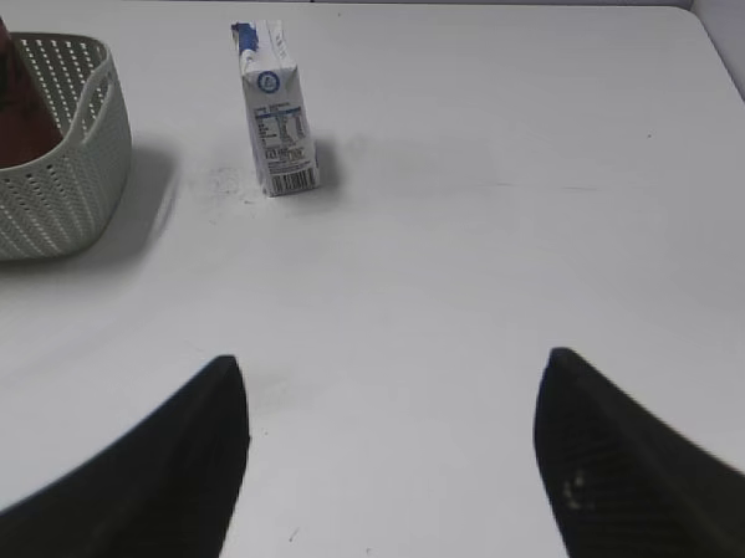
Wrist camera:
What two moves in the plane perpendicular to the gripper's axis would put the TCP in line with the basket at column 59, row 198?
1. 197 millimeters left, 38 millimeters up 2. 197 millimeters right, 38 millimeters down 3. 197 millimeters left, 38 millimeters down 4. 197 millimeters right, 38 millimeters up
3. 197 millimeters left, 38 millimeters down
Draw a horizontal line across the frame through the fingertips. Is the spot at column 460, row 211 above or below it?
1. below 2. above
2. above
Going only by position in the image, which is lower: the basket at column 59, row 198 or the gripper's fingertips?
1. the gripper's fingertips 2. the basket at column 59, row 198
1. the gripper's fingertips
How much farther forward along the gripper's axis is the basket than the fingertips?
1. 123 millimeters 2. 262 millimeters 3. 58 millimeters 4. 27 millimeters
2. 262 millimeters
